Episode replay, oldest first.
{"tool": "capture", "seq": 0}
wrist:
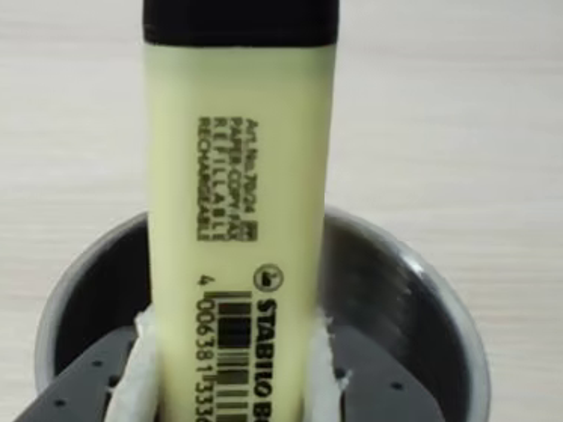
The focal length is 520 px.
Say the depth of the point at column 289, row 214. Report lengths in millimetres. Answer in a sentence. The point at column 289, row 214 lies at roughly 101 millimetres from the camera.
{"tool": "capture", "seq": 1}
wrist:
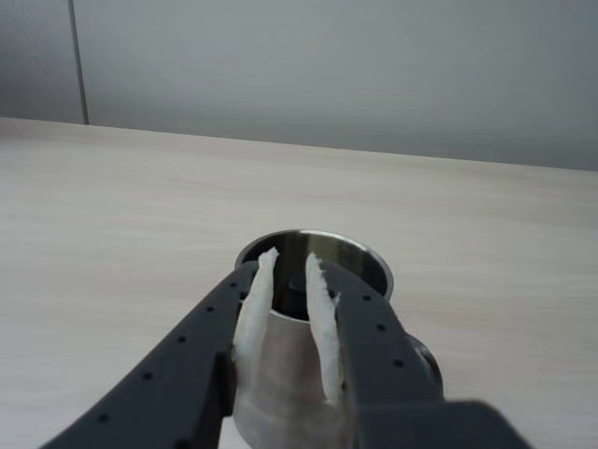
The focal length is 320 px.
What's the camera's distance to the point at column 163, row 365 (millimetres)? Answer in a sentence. The distance from the camera to the point at column 163, row 365 is 73 millimetres.
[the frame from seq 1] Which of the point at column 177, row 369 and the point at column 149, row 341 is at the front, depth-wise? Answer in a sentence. Of the point at column 177, row 369 and the point at column 149, row 341, the camera is closer to the point at column 177, row 369.
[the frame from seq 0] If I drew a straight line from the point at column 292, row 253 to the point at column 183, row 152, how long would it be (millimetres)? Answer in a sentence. The actual distance between the point at column 292, row 253 and the point at column 183, row 152 is close to 28 millimetres.
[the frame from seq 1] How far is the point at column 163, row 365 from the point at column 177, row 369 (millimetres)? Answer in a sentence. distance from the point at column 163, row 365 to the point at column 177, row 369 is roughly 4 millimetres
